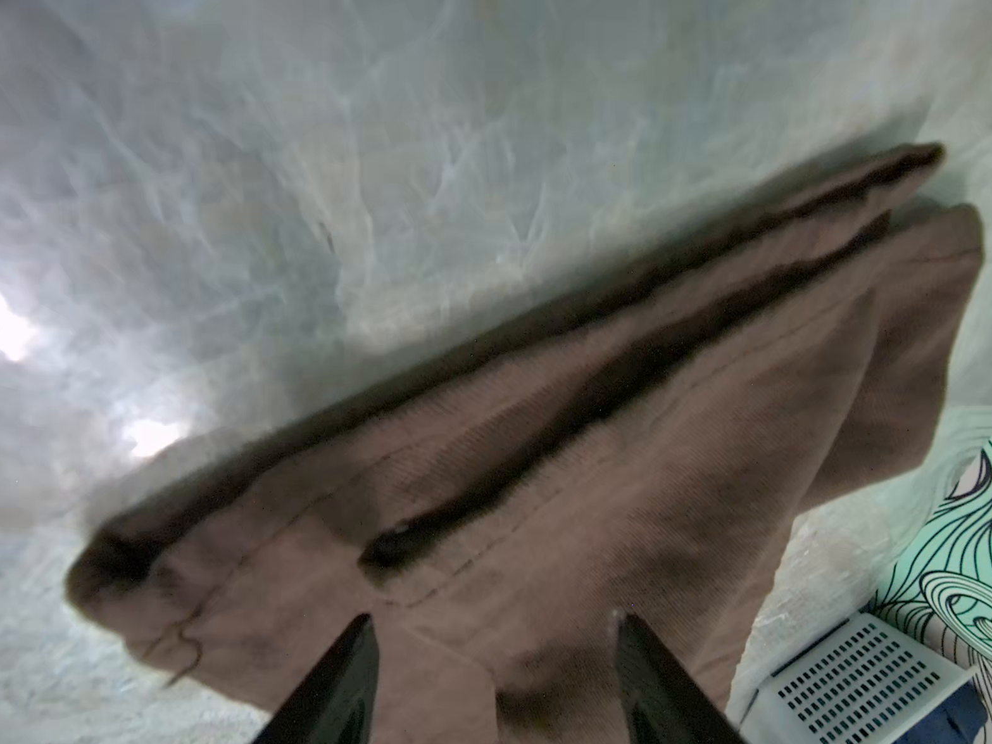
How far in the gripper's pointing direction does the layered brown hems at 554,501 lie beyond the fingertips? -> ~33 millimetres
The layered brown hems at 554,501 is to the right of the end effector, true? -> yes
